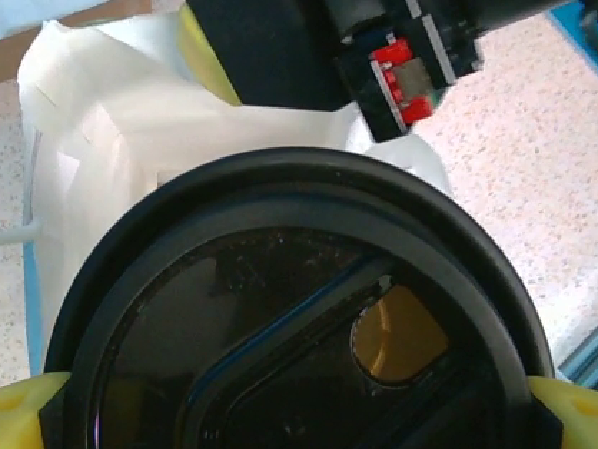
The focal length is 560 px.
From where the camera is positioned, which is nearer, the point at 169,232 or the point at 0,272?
the point at 169,232

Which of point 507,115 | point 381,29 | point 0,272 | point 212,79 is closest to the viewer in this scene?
point 381,29

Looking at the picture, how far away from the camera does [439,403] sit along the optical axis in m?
0.085

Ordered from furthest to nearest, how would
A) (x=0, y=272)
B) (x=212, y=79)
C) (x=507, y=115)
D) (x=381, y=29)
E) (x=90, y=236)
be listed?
(x=507, y=115) > (x=0, y=272) > (x=90, y=236) > (x=212, y=79) > (x=381, y=29)

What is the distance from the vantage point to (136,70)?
197 millimetres

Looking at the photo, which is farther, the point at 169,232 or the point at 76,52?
the point at 76,52

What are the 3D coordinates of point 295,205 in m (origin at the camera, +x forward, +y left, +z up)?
(0.083, 0.001, 0.003)

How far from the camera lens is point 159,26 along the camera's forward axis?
0.607 ft

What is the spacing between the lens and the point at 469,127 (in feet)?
1.768

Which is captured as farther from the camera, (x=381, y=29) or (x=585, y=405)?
(x=381, y=29)

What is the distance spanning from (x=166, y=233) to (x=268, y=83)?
9.1 centimetres

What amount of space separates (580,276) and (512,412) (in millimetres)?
492

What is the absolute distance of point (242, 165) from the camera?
9.1 cm

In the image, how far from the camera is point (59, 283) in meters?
0.196

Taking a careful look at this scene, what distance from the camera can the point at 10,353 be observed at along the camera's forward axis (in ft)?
1.314

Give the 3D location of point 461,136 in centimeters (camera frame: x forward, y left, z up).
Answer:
(53.4, -15.5, 8.5)

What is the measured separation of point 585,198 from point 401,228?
53.2 cm

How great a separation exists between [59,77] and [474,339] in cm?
16.3

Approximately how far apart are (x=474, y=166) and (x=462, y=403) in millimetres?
473

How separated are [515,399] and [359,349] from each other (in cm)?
2.4

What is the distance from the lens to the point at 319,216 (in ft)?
0.271

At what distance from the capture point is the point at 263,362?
8.7 cm

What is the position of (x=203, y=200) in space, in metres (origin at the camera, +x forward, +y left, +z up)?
(0.092, 0.016, 0.004)
